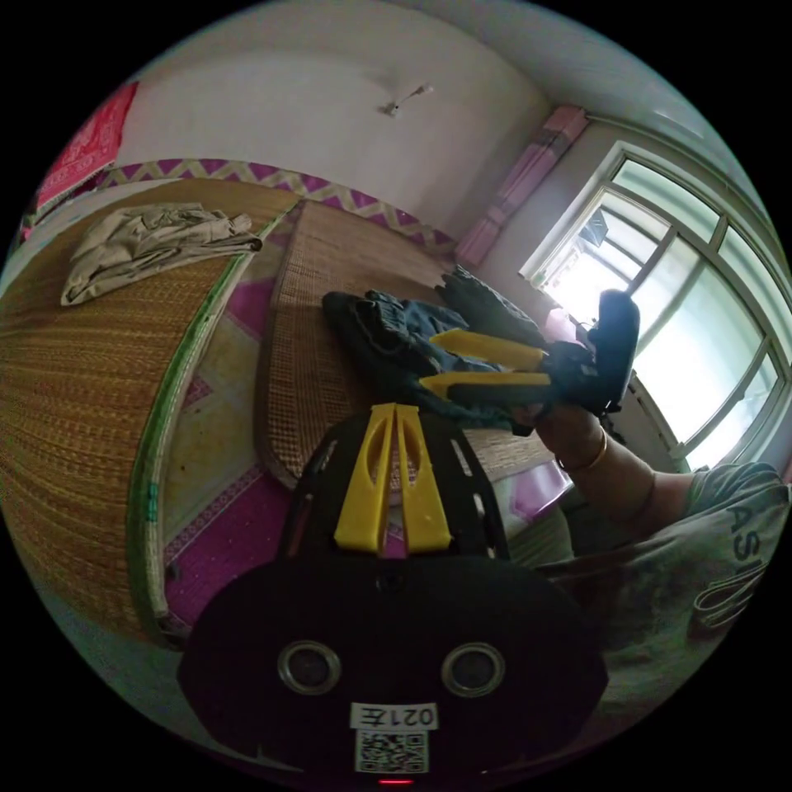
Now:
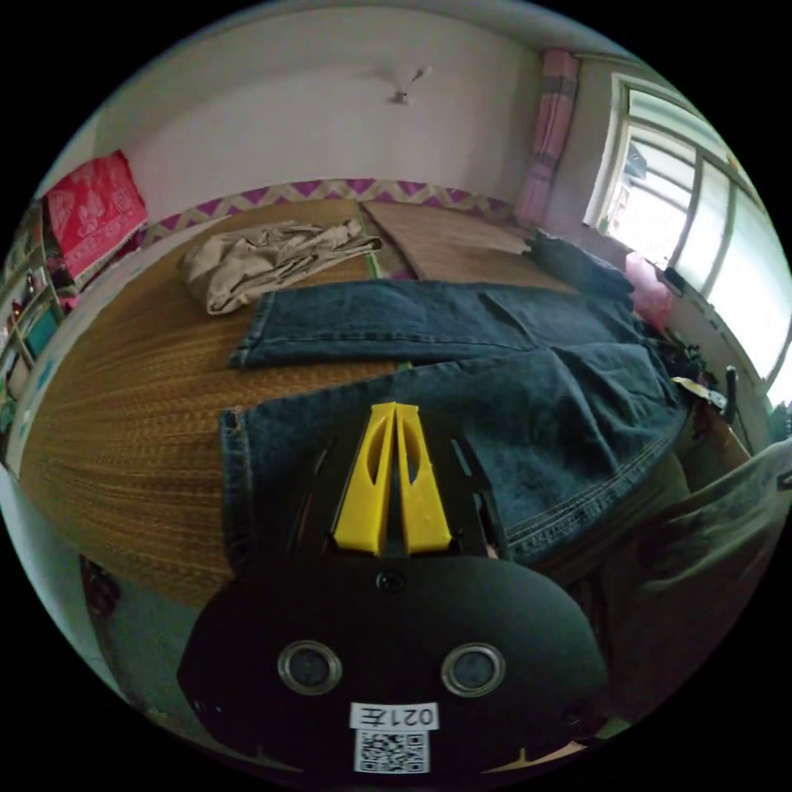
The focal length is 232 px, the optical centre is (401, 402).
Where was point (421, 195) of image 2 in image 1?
[370, 210]
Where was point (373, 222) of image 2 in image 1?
[294, 222]
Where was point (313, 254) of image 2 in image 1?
[179, 247]
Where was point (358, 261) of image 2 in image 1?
[220, 262]
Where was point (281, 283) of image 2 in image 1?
[133, 277]
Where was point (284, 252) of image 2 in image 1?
[144, 243]
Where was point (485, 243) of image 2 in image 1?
[399, 269]
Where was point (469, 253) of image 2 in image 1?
[365, 274]
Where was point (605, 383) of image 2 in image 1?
hidden
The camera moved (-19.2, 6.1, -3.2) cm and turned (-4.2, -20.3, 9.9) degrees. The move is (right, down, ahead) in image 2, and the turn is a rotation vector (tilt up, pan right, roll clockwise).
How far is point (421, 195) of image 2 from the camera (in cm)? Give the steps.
Match in image 1: (370, 210)
Lens distortion: too large to triangulate
Estimated depth ≈ 168.3 cm
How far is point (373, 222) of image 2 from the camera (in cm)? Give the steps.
Match in image 1: (294, 222)
Lens distortion: too large to triangulate
Estimated depth ≈ 94.2 cm
